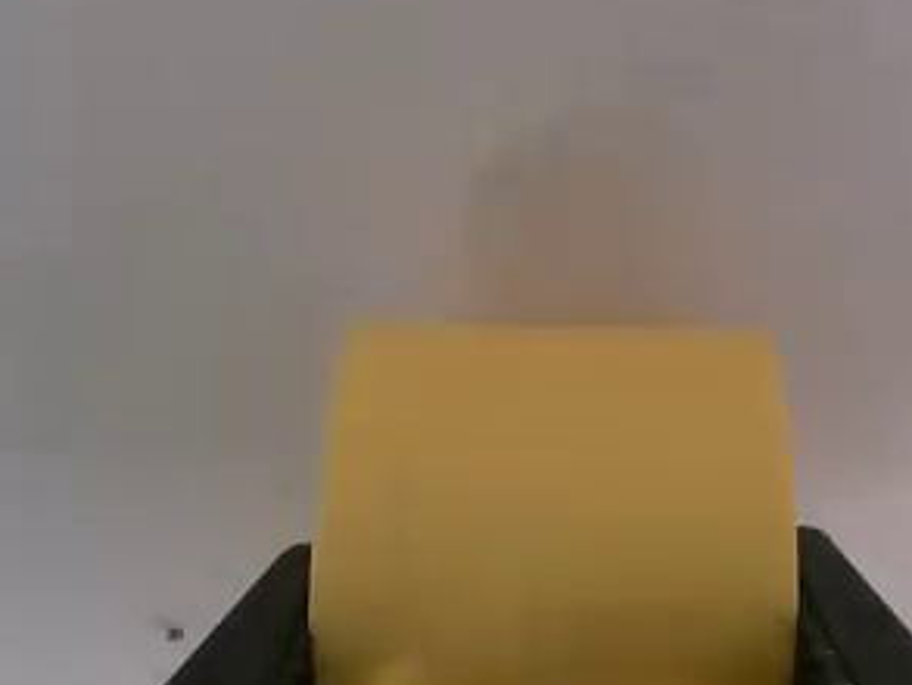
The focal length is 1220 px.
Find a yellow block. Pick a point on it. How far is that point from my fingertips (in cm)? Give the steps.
Where the fingertips would meet: pixel (553, 608), depth ≈ 9.5 cm
Yellow block: pixel (558, 546), depth ≈ 8.0 cm
Forward = object depth - fingertip depth = 8.0 - 9.5 = -1.5 cm
Right of the fingertips ≈ 0.0 cm
Down from the fingertips ≈ -0.9 cm
Straight-line distance = √(forward² + right² + down²) = √((-1.5)² + 0.0² + (-0.9)²) = 1.7 cm
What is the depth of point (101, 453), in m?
0.11
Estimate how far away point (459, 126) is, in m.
0.10
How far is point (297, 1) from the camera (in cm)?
9.2
